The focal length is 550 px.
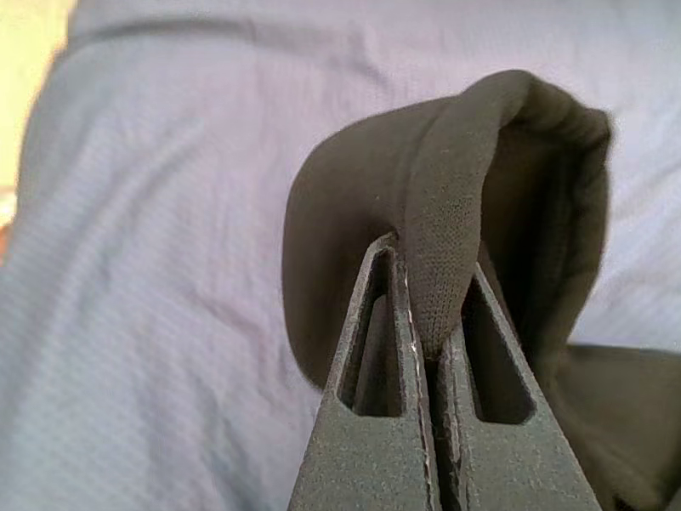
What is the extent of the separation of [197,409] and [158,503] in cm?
5.3

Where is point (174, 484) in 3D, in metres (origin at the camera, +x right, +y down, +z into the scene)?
(-0.089, 0.123, 0.298)

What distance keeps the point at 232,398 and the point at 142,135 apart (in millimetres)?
259

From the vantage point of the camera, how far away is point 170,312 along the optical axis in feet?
1.18

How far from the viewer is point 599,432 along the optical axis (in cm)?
30.2

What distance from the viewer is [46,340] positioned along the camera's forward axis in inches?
13.87

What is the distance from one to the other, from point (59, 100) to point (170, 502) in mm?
371

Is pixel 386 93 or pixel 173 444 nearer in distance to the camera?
pixel 173 444

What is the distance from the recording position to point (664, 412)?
31.1 cm

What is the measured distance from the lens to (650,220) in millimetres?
453

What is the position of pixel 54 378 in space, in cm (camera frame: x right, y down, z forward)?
(-17.1, 7.4, 33.6)

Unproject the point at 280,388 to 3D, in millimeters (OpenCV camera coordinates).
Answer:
(-36, 81, 333)

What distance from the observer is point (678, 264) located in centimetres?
42.8

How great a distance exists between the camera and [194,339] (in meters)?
0.35

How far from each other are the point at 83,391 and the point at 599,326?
0.35m

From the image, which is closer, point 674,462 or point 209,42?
point 674,462

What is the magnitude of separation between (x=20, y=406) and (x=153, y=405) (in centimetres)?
7.8

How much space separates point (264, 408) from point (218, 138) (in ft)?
0.81

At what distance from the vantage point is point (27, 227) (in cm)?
41.6

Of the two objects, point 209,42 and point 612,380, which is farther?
point 209,42

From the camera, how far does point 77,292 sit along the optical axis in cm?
37.4
